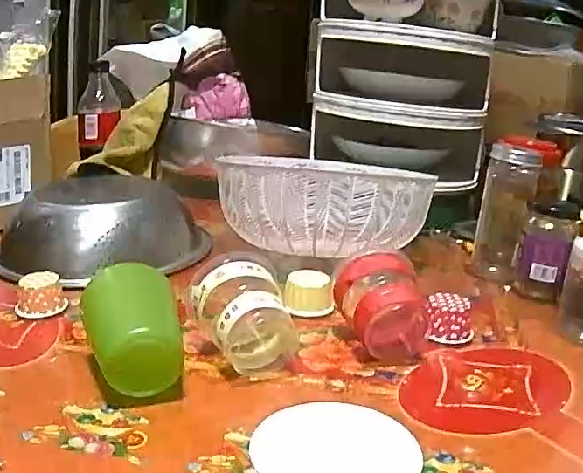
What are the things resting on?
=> They are on a table with a bright orange patterned covering.
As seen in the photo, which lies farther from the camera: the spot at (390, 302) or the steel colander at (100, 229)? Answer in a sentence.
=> That would be the steel colander at (100, 229).
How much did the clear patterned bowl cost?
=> Can't tell from the photo.
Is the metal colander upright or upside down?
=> The colander is upside down.
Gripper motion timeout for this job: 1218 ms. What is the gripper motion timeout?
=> 1218 ms
